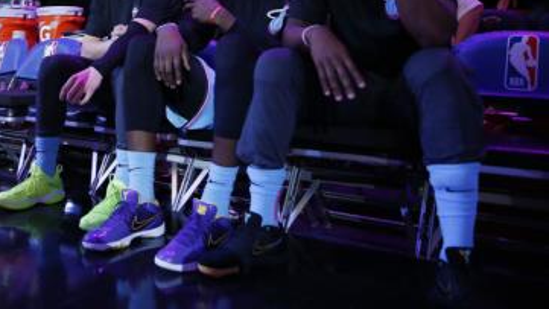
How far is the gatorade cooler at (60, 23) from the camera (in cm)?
475.8
